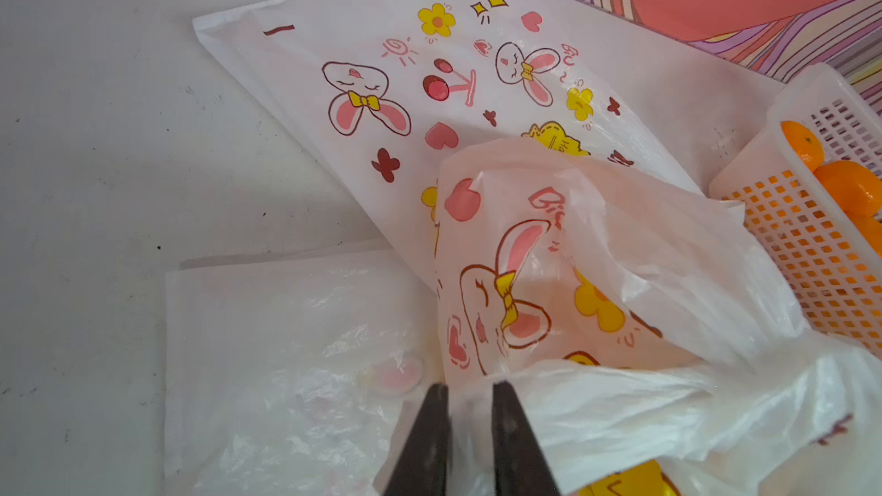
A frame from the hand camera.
the white perforated plastic basket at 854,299 fingertip range:
0.436 metres
measured depth of the plastic bag at 303,350:
0.213 metres
required lateral move for the plastic bag at 303,350:
left
